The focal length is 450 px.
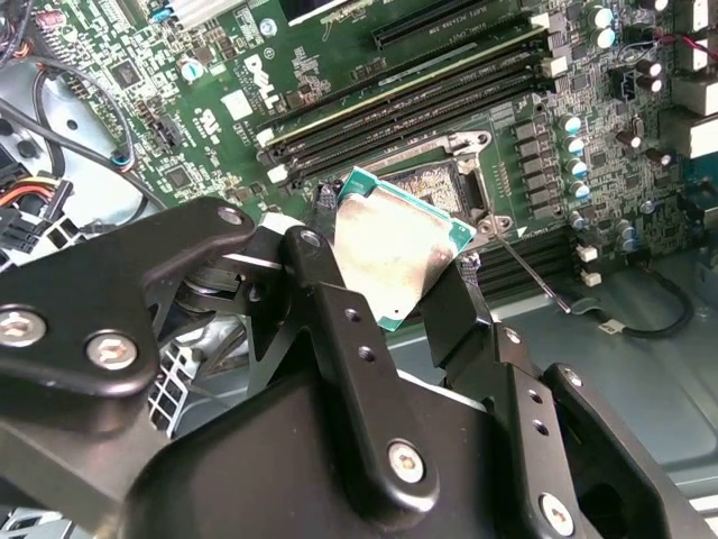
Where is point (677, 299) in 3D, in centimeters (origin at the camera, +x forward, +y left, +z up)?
(25.6, -18.6, -1.9)

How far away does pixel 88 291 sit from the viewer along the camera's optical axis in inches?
2.80

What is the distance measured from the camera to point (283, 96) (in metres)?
0.23

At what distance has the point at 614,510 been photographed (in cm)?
9.0

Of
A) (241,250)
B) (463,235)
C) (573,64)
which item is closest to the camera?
(241,250)

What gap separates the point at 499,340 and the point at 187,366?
0.28 metres

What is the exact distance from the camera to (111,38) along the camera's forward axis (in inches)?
8.56

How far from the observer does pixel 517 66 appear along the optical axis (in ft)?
0.71

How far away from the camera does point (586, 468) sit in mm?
99

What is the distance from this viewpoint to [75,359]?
0.06 m

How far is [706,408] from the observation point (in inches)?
8.14

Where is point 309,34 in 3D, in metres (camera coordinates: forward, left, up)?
(0.216, 0.024, 0.113)

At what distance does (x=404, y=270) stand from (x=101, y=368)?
0.10 metres

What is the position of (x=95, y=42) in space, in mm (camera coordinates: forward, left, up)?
(218, 130, 111)

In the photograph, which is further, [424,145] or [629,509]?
[424,145]

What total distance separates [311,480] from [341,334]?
0.03 m

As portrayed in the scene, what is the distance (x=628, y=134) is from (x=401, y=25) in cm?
13.5

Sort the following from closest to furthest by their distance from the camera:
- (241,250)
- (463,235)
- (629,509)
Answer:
(629,509) → (241,250) → (463,235)

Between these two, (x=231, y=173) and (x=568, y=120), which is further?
(x=231, y=173)

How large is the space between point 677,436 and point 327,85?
0.24 m

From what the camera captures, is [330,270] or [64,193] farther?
[64,193]

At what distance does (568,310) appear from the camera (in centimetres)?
28.4

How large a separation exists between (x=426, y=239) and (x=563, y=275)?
0.611 ft
